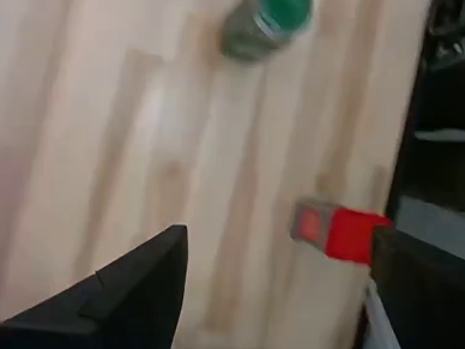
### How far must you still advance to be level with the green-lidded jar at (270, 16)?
around 209 mm

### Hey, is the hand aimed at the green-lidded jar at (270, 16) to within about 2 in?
no

